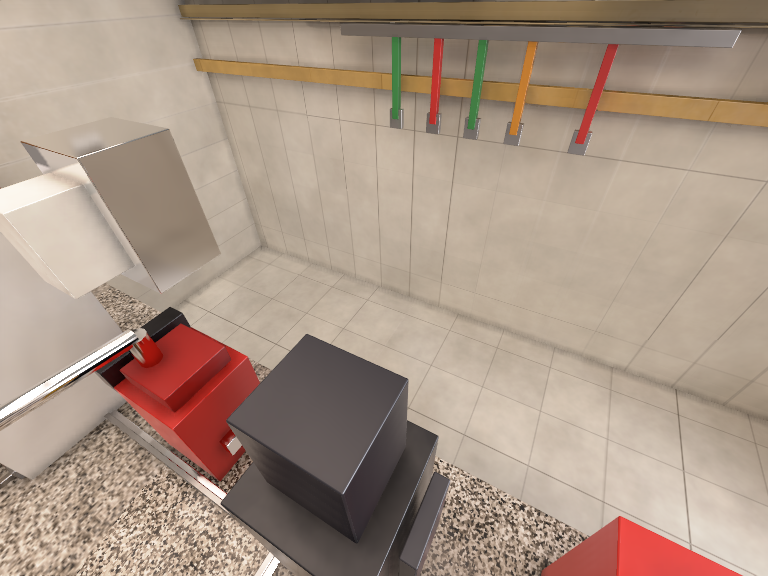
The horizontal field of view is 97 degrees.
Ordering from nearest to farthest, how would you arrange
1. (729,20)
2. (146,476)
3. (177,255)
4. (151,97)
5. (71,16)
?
(177,255), (146,476), (729,20), (71,16), (151,97)

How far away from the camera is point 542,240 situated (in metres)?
1.673

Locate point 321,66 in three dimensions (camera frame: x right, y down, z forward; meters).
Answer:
(-0.310, -1.098, 1.693)

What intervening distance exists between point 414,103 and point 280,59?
2.575 ft

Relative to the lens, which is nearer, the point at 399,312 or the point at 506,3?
the point at 506,3

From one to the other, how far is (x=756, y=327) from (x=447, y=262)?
1374mm

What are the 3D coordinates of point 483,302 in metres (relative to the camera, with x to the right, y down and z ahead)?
(0.609, 0.089, 2.089)

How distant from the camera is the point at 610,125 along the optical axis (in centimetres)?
127.8

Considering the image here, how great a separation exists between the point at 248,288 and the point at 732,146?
2592mm

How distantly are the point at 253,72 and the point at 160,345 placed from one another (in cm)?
177.8

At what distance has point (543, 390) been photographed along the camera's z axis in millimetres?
1816

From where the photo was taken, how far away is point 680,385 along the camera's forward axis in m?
1.776

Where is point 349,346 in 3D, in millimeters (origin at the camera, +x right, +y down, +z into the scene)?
(-209, 354, 2069)

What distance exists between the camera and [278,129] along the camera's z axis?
2.063 m

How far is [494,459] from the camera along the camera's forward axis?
155.9 cm

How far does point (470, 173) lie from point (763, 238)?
3.669 ft

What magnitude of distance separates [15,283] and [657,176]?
73.31 inches

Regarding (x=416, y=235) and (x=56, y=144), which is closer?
(x=56, y=144)

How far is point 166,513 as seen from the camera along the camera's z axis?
2.100ft

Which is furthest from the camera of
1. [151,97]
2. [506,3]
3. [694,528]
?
[151,97]

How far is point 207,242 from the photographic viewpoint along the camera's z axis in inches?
24.58

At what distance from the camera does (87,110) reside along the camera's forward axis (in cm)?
163.3

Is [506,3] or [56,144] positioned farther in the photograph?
[506,3]
